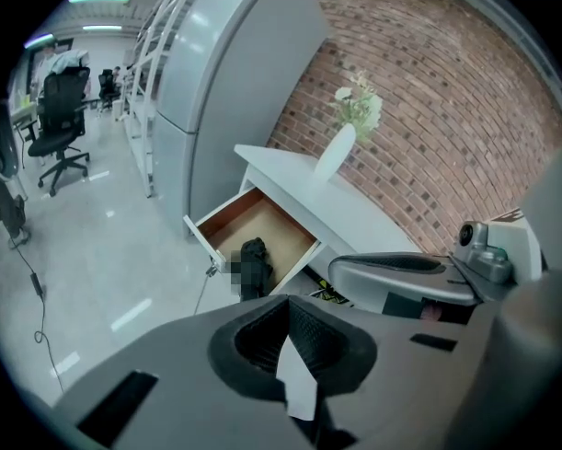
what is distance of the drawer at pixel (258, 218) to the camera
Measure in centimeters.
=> Somewhere near 52.2 centimeters.
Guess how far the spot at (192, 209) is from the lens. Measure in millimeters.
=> Close to 717 millimeters.
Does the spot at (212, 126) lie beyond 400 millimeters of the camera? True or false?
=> true
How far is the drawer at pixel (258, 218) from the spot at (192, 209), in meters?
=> The distance is about 0.462 meters.
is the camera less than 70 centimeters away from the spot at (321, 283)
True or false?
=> false
